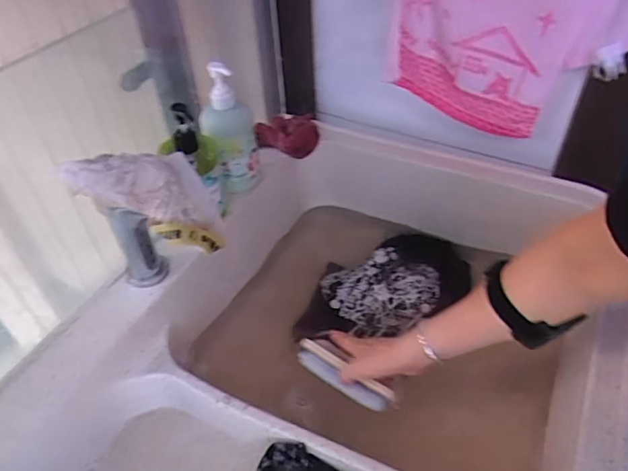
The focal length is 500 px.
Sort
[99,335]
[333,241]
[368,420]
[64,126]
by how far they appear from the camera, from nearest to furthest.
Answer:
1. [99,335]
2. [368,420]
3. [64,126]
4. [333,241]

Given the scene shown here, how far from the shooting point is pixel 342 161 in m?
0.817

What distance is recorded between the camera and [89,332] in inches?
23.15

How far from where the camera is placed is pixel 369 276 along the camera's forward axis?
2.603ft

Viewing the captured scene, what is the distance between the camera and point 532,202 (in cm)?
73.3

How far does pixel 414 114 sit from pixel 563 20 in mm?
249

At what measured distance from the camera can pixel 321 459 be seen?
1.774ft

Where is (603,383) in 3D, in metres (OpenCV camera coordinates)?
(0.293, 0.150, 0.506)

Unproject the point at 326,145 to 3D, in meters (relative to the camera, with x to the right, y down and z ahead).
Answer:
(0.020, -0.148, 0.823)

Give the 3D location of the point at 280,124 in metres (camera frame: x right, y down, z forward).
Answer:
(-0.055, -0.182, 0.818)

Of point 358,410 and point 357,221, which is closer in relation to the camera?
point 358,410

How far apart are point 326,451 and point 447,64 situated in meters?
0.553

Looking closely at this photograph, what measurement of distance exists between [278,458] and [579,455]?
0.985ft

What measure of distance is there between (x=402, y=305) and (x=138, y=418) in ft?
1.301

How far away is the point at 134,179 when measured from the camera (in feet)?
1.639

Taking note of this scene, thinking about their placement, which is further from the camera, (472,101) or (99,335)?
(472,101)

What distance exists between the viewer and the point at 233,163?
2.326ft

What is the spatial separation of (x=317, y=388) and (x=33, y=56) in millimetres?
579

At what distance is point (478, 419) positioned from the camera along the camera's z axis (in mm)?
642

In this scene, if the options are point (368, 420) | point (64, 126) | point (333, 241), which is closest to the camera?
point (368, 420)

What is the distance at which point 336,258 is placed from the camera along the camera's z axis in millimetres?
876

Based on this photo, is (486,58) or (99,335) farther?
(486,58)

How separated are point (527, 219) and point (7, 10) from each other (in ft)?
2.467
